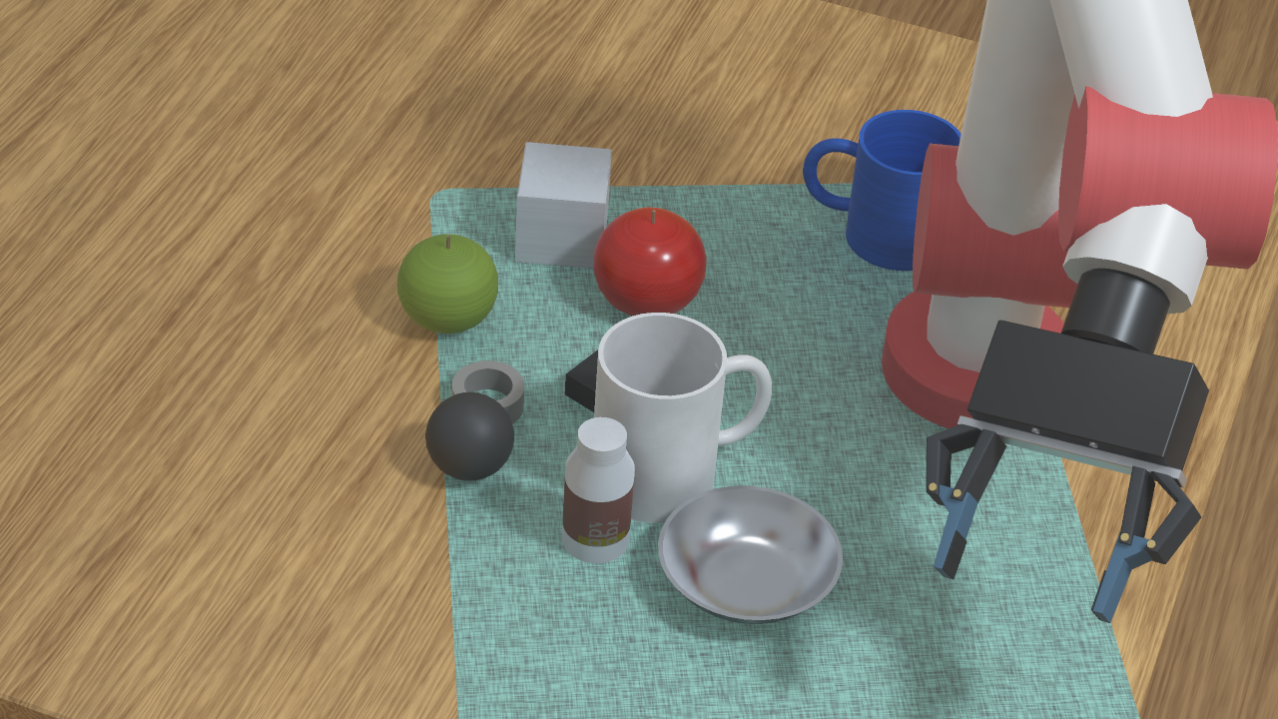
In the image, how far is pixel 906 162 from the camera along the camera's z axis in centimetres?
189.2

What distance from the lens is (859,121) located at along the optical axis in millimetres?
1997

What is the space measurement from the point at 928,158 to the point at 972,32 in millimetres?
1865

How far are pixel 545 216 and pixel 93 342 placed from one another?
12.60 inches

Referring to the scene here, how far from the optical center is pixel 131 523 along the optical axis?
164.1 centimetres

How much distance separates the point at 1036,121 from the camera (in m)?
1.581

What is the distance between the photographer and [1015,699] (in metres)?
1.575

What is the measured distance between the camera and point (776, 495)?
165.3cm

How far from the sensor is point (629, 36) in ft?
6.767

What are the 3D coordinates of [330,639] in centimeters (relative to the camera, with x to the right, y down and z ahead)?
(-18.6, 16.9, 157.9)

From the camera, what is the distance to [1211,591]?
2777mm

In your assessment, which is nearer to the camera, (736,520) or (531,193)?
(736,520)

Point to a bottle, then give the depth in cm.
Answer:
(598, 492), 159.6 cm

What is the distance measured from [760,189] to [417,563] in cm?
45.2

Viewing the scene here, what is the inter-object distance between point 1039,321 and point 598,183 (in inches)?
12.65

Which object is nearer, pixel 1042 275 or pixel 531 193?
pixel 1042 275

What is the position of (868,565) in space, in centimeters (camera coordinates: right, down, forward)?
(14.4, 13.0, 165.0)

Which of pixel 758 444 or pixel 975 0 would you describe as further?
pixel 975 0
